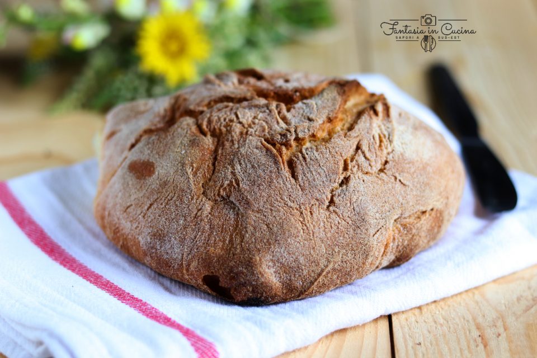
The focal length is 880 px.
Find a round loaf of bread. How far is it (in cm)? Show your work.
Pixel: (273, 184)
Edge pixels: (100, 184), (461, 187)
Apparent size = √((461 - 100)² + (187 - 184)²) = 361 px
Real size ≈ 22.0 cm
Distance from the camera = focal length · real size / apparent size = 880 · 22.0 / 361 = 53.6 cm
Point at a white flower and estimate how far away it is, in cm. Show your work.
Pixel: (85, 35)
Edge pixels: (62, 39), (109, 30)
Apparent size = √((109 - 62)² + (39 - 30)²) = 48 px
Real size ≈ 4.2 cm
Distance from the camera = focal length · real size / apparent size = 880 · 4.2 / 48 = 77.0 cm
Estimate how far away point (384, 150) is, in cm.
54.7
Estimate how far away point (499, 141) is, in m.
0.700
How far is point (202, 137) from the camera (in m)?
0.545
